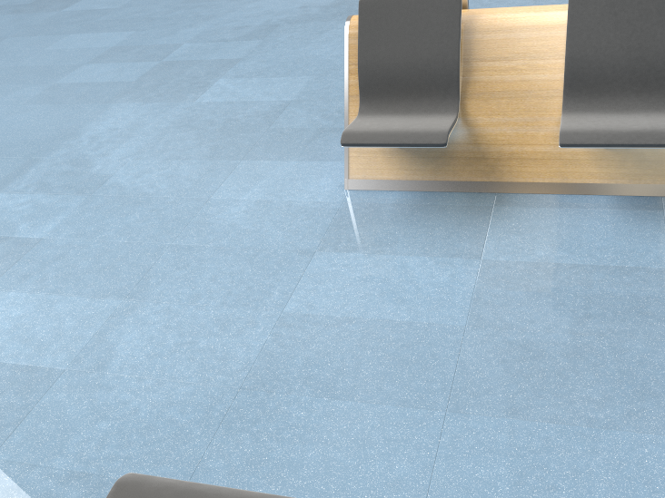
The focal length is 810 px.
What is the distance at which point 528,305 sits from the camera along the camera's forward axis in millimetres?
3156

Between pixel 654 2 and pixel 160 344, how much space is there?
2.57 meters

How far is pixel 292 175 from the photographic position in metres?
4.44

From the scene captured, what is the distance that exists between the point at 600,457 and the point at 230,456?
1.14 m

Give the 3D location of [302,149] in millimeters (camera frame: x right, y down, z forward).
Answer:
(-180, -585, 4750)

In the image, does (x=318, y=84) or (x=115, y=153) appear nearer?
(x=115, y=153)

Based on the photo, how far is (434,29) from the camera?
389 cm

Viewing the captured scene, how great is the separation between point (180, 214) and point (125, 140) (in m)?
1.29

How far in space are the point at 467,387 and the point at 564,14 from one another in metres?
1.95

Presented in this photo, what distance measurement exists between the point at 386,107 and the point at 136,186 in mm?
1506

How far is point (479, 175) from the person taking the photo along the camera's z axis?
401 centimetres

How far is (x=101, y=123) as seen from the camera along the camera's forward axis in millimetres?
5536

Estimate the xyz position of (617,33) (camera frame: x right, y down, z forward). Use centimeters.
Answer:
(125, -95, 367)

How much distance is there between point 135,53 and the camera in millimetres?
7024

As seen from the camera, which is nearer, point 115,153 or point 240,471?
point 240,471

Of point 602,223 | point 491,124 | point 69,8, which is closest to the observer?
point 602,223

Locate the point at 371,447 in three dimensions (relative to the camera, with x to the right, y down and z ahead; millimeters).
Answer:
(123, 635, 2557)

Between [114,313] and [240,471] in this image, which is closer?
[240,471]

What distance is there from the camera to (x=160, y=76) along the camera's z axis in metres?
6.35

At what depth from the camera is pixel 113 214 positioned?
4.25 m

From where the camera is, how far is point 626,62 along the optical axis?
368 cm

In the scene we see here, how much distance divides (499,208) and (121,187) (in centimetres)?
211

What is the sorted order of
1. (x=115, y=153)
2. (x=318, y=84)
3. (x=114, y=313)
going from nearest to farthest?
(x=114, y=313) → (x=115, y=153) → (x=318, y=84)
